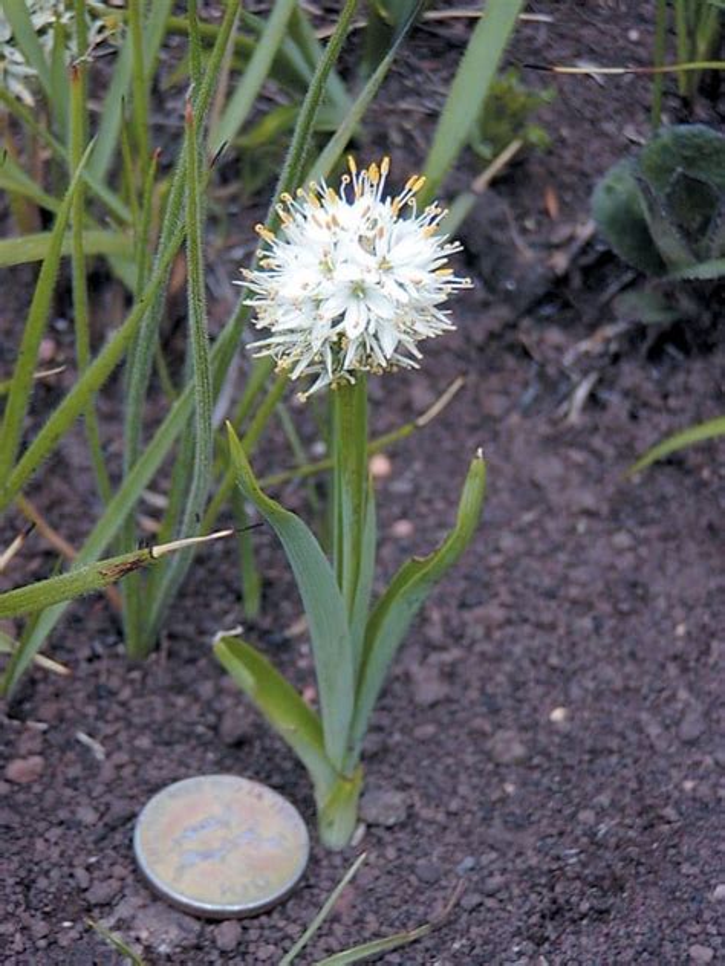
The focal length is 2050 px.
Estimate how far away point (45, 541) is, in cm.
36.4
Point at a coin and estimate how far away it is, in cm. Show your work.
Pixel: (221, 846)
Edges: (133, 836), (308, 855)
Apparent size = √((308 - 133)² + (855 - 836)²) = 176 px
Physical size ≈ 2.7 cm
Distance from the camera = focal length · physical size / apparent size = 2050 · 2.7 / 176 = 31.4 cm
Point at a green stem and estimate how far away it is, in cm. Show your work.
Pixel: (349, 482)
Edges: (349, 384), (349, 613)
Apparent size = 613 - 384 = 229 px
Physical size ≈ 3.3 cm
Distance from the camera = focal length · physical size / apparent size = 2050 · 3.3 / 229 = 29.5 cm
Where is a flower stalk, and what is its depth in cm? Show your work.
Pixel: (343, 338)
Edges: (331, 846), (355, 167)
Apparent size = √((355 - 331)² + (846 - 167)²) = 679 px
Physical size ≈ 9.4 cm
Distance from the camera = focal length · physical size / apparent size = 2050 · 9.4 / 679 = 28.4 cm
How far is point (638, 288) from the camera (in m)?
0.388
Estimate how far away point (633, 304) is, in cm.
37.4
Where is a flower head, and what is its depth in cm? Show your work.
Pixel: (352, 280)
Edges: (285, 369), (422, 179)
Apparent size = √((422 - 285)² + (369 - 179)²) = 234 px
Physical size ≈ 3.0 cm
Distance from the camera = focal length · physical size / apparent size = 2050 · 3.0 / 234 = 26.3 cm
